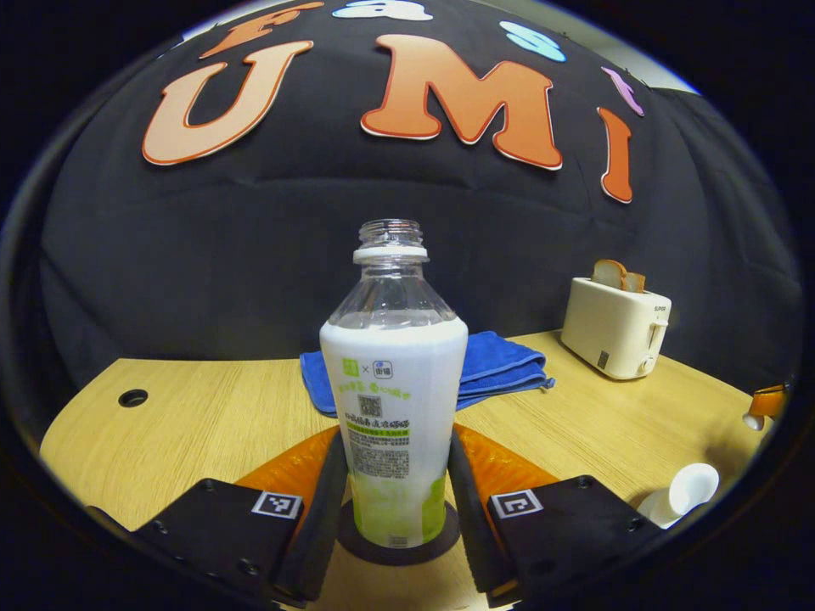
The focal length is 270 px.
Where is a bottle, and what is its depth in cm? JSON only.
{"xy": [392, 333], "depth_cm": 8.7}
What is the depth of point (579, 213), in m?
0.40
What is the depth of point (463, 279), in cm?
43.2
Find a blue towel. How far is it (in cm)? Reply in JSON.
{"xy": [502, 363], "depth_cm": 31.9}
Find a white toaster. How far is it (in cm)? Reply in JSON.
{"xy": [615, 319], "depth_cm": 30.4}
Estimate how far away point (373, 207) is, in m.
0.36
